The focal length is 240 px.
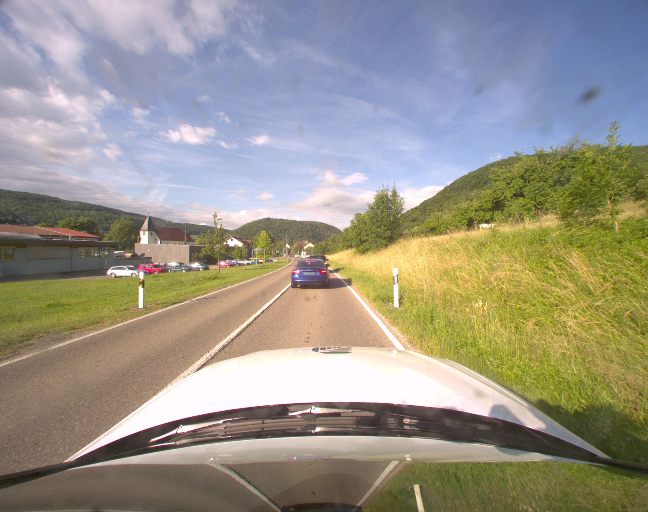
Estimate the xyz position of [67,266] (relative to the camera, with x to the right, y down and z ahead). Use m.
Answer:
(-39.61, 1.83, 36.73)

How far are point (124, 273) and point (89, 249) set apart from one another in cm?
1571

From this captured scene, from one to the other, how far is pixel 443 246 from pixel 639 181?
18.8 m

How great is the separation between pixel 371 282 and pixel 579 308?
7.66 meters

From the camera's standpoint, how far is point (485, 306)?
5109 millimetres

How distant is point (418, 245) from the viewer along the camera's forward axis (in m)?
17.1

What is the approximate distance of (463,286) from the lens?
6.40m

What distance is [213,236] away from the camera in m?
28.0

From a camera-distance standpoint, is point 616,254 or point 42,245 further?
point 42,245

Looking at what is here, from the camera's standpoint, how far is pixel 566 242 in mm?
6907

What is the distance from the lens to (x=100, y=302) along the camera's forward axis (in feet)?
36.5

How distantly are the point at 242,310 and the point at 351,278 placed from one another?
8.48 m

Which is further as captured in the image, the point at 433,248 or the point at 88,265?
the point at 88,265

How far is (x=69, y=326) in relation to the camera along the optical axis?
5462 mm

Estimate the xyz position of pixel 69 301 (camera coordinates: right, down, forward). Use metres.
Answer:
(-12.55, 2.24, 11.76)

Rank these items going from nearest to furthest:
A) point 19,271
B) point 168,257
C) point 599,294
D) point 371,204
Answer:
point 599,294
point 371,204
point 19,271
point 168,257

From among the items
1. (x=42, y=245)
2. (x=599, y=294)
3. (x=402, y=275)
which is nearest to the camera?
(x=599, y=294)

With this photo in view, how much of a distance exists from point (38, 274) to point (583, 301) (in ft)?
174

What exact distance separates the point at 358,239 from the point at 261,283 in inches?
917

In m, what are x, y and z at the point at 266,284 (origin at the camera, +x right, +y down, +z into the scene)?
(-3.27, 1.57, 12.84)

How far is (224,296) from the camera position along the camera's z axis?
9257 mm

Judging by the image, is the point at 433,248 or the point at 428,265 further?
the point at 433,248

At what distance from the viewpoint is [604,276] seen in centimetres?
441
